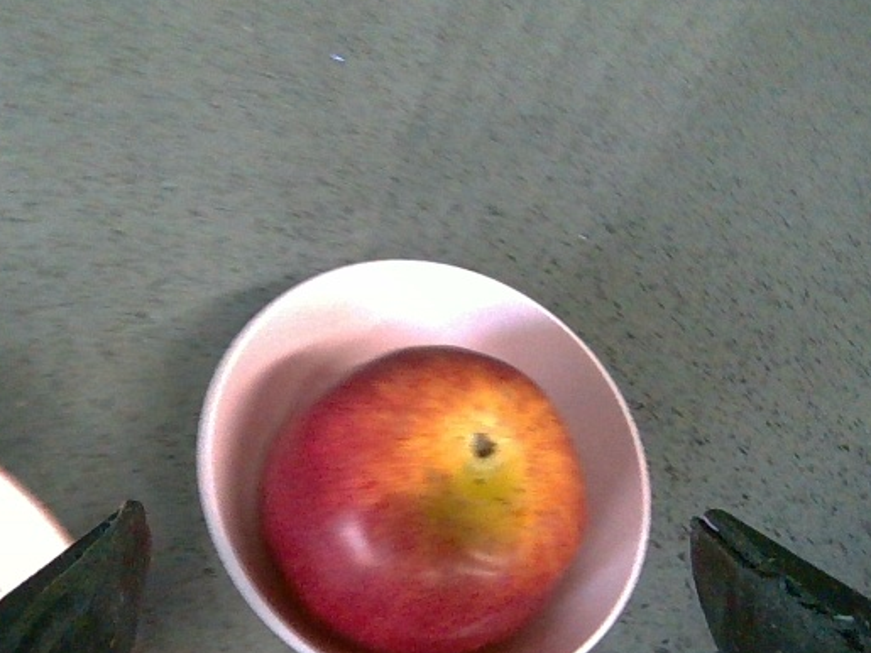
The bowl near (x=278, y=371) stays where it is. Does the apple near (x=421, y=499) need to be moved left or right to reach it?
left
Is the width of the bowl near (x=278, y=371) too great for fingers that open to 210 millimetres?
No
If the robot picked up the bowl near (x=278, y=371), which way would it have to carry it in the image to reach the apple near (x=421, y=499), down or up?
down
